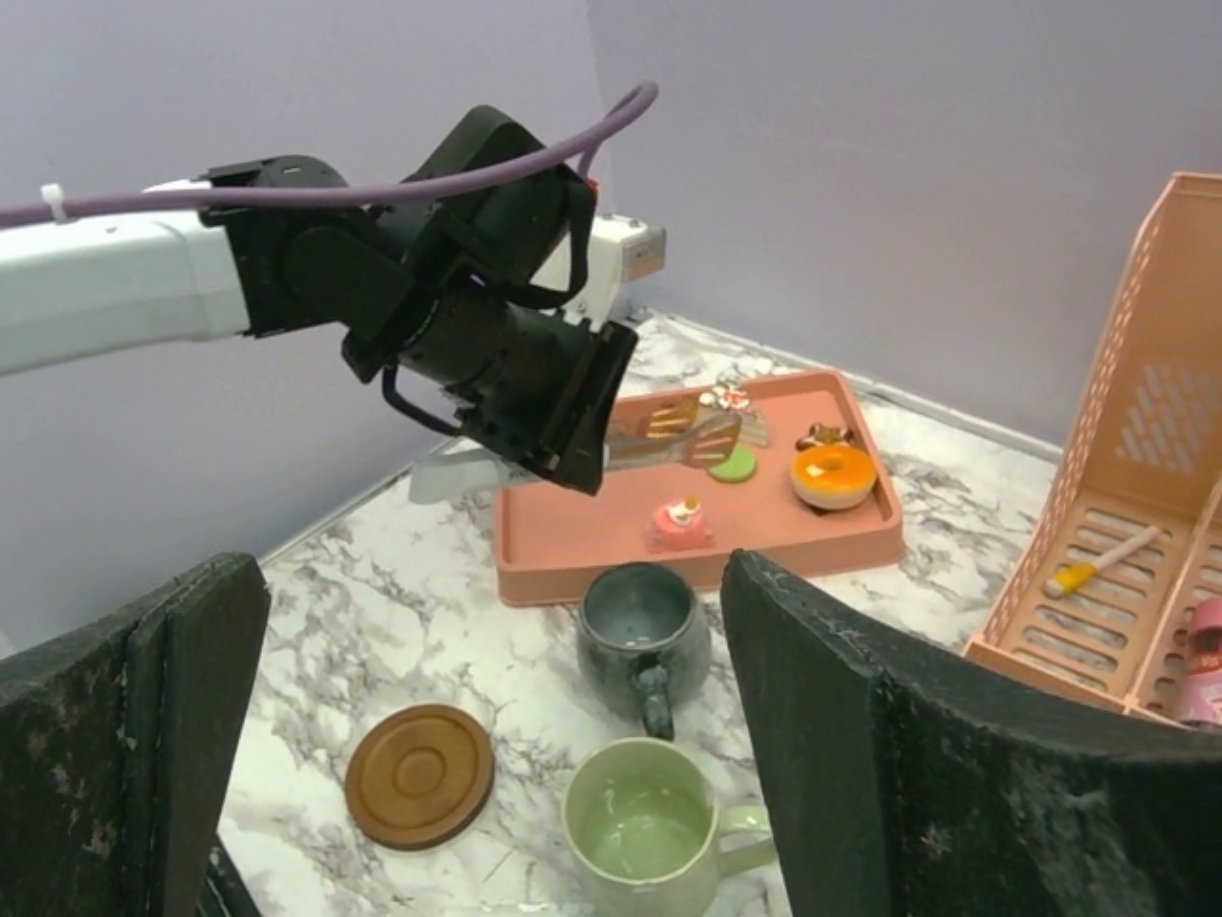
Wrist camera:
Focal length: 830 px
Q: Suppose the image were accidentally flipped left-to-right. On which side of centre would the donut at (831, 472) then be, left or right?
A: Left
Q: Would the test x < width / 2 evaluate to true for the donut?
A: No
Q: A curtain is raised over the photo from its bottom edge. Which of the grey-blue mug at (640, 621) or the donut gets covered first?
A: The grey-blue mug
